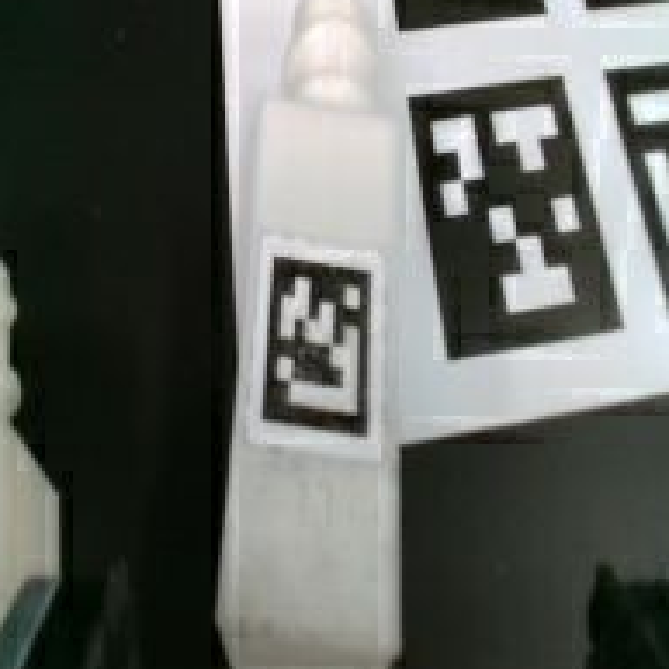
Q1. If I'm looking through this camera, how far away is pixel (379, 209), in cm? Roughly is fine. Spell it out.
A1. Eleven centimetres.

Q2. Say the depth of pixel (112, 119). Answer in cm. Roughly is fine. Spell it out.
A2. Fifteen centimetres.

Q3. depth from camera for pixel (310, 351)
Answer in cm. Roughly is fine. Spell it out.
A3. Ten centimetres.

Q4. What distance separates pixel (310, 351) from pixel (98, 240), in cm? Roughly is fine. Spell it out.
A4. Seven centimetres.

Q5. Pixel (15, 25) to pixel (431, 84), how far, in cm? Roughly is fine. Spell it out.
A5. Twelve centimetres.

